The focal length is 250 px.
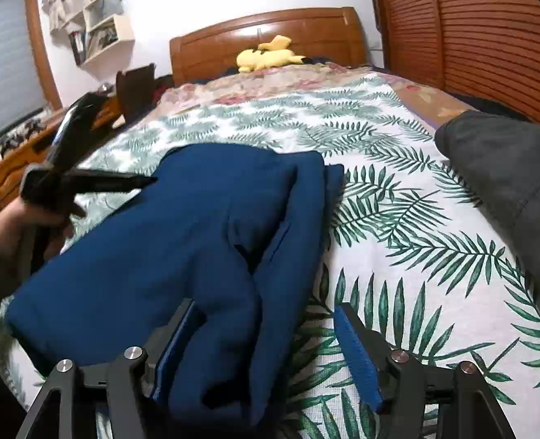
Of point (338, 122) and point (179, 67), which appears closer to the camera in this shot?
point (338, 122)

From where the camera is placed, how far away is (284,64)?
4.698 feet

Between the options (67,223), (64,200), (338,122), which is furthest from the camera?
(338,122)

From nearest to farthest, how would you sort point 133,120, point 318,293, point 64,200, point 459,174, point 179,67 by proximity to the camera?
point 318,293
point 64,200
point 459,174
point 133,120
point 179,67

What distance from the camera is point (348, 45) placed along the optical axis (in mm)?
1462

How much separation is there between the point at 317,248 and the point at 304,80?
4.171ft

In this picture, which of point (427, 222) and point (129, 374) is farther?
point (427, 222)

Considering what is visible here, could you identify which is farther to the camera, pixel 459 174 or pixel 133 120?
pixel 133 120

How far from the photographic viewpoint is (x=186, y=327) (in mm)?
92

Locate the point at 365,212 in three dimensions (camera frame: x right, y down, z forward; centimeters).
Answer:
(9.5, -0.8, 23.9)

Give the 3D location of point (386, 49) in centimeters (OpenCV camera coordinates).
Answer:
(72.9, -108.9, 120.1)

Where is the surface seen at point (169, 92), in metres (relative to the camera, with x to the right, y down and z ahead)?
(-0.697, -0.903, 1.513)

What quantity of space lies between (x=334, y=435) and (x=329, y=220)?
0.18 metres

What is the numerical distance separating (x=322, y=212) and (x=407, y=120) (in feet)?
1.29

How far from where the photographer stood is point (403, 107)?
1.615 ft

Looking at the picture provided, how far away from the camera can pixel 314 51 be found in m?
1.50

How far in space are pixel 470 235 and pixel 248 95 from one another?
109.3 cm

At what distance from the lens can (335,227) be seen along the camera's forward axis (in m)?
0.23

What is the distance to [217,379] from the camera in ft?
0.29

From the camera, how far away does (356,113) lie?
20.40 inches

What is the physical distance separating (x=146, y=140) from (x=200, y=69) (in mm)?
1322

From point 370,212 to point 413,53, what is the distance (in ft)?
4.02

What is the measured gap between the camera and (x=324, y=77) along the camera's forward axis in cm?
118.8
